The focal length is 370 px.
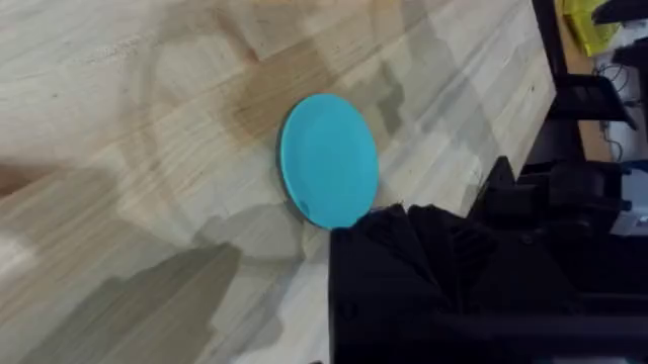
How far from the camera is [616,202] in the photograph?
398mm

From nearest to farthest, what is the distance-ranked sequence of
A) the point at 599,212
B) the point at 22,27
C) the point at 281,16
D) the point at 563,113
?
the point at 22,27 < the point at 281,16 < the point at 599,212 < the point at 563,113

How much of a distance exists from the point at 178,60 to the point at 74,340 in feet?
0.552

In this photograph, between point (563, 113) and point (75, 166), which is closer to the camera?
point (75, 166)

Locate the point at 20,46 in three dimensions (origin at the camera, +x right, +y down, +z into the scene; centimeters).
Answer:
(-14.7, -6.8, 18.0)

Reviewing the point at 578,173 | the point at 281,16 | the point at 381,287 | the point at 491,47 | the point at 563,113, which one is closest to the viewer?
the point at 381,287

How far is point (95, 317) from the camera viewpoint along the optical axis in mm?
191

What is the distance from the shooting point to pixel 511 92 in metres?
0.644

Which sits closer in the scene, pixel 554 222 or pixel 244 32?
pixel 244 32

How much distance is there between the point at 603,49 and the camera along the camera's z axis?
5.576 feet

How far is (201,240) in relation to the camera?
0.769 ft

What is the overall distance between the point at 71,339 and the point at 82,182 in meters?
0.079

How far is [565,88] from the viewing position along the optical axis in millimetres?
1205

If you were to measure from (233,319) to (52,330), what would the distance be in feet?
0.326

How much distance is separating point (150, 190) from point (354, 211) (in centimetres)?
17.1

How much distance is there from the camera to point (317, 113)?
1.006 feet

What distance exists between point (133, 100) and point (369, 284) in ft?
0.563

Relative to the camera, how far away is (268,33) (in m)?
0.287

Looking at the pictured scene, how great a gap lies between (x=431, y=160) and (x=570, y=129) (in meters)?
1.658

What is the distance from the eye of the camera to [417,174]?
0.415 m

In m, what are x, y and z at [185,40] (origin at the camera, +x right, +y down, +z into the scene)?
(-0.088, -0.094, 0.239)

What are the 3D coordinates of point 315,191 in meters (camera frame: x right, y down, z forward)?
(-0.005, 0.005, 0.298)

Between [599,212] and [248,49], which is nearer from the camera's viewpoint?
[248,49]
